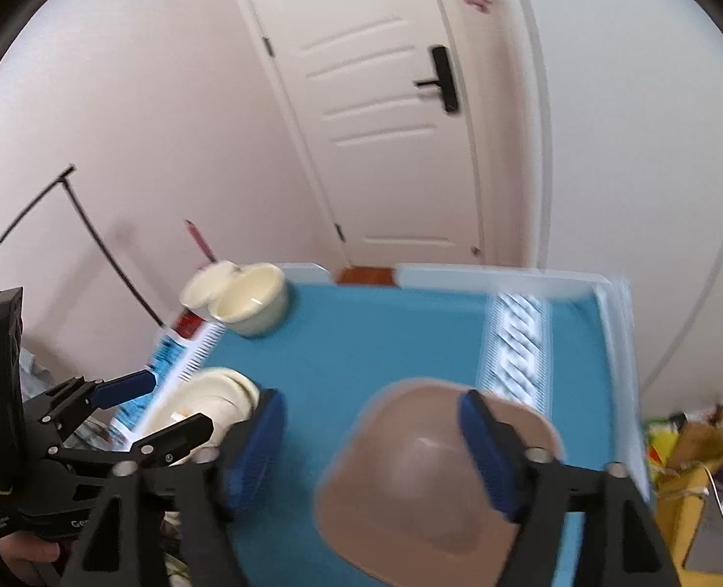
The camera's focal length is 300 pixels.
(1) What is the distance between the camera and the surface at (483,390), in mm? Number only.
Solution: 239
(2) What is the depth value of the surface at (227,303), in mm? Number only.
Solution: 424
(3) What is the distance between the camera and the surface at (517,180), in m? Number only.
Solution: 1.007
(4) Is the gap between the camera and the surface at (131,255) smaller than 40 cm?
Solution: No.
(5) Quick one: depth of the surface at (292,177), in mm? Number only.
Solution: 1353
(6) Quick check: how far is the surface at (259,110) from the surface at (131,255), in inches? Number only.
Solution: 32.1
